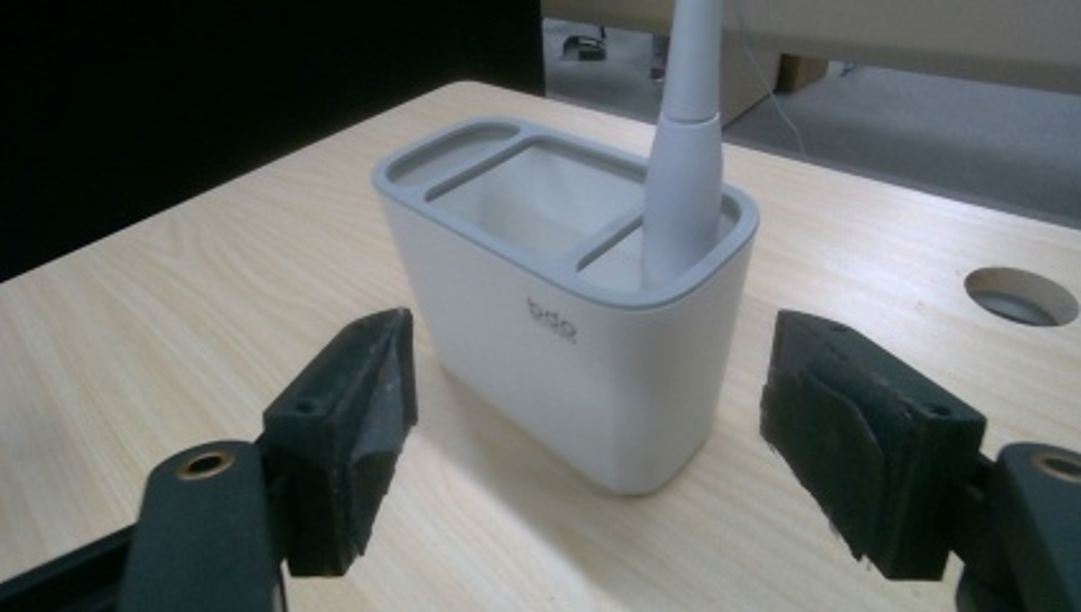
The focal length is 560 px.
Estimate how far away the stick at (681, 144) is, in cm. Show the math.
Physical span: about 1.9 cm
Endpoints: (653, 144), (720, 144)
Span in pixels = 720 - 653 = 67 px
Distance = focal length * physical span / span in pixels = 560 * 1.9 / 67 = 15.9 cm
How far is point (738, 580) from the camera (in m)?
0.206
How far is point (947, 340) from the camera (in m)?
0.282
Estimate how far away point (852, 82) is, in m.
2.095
